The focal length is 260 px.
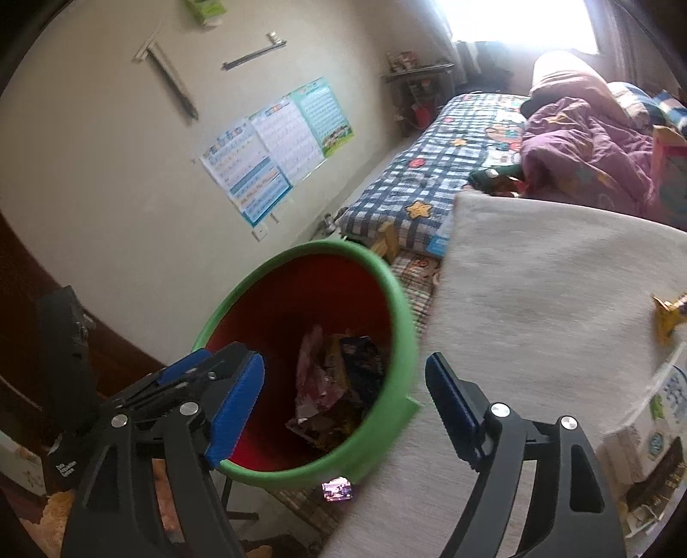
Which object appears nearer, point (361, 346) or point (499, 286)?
point (499, 286)

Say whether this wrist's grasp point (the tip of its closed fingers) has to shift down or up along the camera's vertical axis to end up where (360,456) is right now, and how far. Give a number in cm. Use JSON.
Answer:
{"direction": "down", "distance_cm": 7.3}

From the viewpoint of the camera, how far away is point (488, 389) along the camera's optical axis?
0.171 meters

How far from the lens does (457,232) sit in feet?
0.912

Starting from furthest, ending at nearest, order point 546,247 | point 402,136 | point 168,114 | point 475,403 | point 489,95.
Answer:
1. point 402,136
2. point 489,95
3. point 168,114
4. point 546,247
5. point 475,403

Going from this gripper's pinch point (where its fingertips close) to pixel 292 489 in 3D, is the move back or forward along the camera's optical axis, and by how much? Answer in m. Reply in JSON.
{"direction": "forward", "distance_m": 0.019}

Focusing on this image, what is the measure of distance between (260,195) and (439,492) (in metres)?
1.636

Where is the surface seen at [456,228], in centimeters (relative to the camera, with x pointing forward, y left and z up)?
(28.2, -13.0, 7.1)

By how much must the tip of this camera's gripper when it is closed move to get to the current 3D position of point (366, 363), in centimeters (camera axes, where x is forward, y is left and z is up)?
(16.7, -2.4, -4.8)

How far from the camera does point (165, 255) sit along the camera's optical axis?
45.28 inches

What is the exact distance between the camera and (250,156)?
1.351m

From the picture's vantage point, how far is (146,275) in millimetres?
1091

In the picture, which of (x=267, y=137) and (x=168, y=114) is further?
(x=267, y=137)

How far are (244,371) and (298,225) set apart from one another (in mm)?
1756

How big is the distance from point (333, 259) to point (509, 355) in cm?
19.1

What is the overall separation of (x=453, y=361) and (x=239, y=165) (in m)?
1.531

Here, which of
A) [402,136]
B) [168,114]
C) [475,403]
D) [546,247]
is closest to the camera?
[475,403]

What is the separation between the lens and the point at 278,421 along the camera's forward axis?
33.6cm

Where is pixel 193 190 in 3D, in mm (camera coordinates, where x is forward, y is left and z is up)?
(1167, 797, 528)

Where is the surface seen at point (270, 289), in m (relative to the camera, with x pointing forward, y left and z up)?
(0.319, 0.092, 0.001)

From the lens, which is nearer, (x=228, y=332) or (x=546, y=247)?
(x=546, y=247)

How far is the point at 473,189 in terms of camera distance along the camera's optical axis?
2.676 feet

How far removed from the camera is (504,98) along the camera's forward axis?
4.134ft

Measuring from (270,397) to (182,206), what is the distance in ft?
4.065

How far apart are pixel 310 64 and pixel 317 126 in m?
0.537

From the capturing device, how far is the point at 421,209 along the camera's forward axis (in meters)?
0.835

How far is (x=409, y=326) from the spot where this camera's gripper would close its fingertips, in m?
0.074
